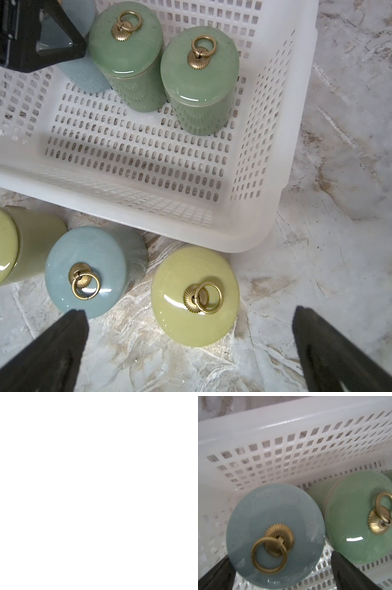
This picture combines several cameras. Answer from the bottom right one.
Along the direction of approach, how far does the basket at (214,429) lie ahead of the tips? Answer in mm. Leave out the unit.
13
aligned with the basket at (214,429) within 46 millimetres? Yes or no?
No.
